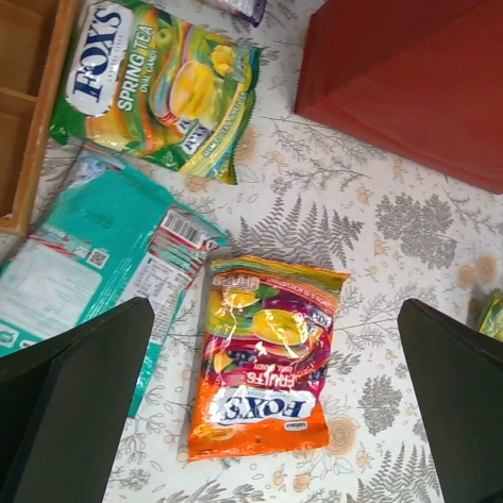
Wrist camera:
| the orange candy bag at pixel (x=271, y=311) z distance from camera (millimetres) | 366 |
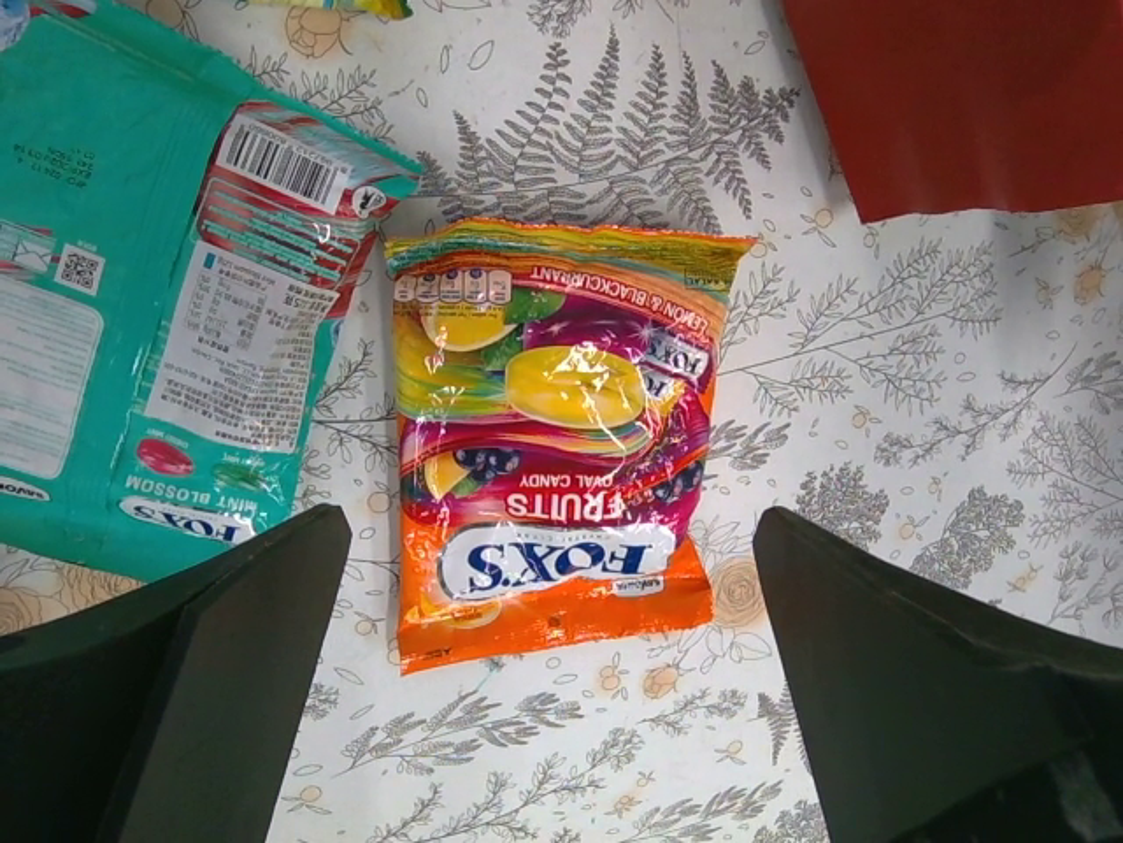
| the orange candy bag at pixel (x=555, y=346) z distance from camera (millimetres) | 246 |
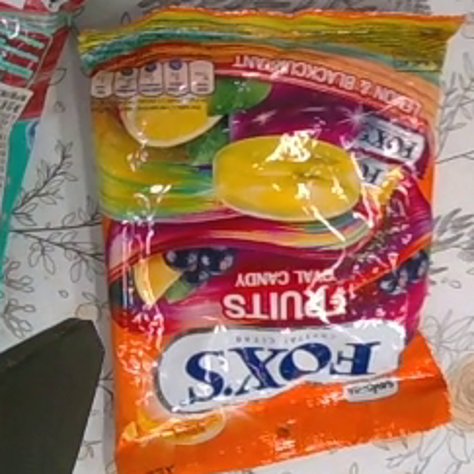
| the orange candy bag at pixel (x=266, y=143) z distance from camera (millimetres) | 264 |
